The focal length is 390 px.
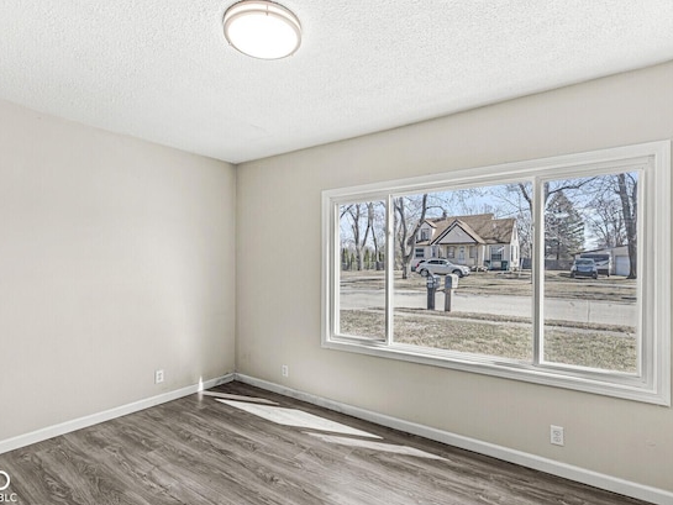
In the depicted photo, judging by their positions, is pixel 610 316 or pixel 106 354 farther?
pixel 106 354

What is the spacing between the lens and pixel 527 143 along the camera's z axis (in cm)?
272

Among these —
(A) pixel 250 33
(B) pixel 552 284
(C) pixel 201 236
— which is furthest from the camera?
(C) pixel 201 236

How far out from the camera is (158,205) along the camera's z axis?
3.87m

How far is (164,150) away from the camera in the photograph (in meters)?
3.93

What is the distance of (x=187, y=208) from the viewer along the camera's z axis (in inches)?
162

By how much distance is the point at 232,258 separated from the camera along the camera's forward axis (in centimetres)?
462

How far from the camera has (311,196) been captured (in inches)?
156

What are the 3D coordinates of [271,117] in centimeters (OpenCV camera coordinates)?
(-53, -109, 316)

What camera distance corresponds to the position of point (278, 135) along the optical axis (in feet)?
11.8

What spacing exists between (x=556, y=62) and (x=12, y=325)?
407 cm

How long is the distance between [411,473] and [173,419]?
213cm

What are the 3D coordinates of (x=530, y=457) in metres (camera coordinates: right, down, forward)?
(1.32, 1.39, 2.65)

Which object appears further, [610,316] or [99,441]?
[99,441]

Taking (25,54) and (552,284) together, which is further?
(552,284)

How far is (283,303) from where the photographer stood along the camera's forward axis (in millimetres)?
4158

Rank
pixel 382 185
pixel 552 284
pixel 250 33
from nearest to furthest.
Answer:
1. pixel 250 33
2. pixel 552 284
3. pixel 382 185

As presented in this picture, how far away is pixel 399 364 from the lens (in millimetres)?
3308

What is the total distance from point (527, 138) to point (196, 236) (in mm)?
3267

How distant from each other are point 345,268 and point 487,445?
6.18ft

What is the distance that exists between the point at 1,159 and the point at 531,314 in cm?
398

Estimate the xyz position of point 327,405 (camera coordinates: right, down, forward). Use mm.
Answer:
(-82, 1456, 3730)

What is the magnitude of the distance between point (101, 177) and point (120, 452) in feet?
7.37
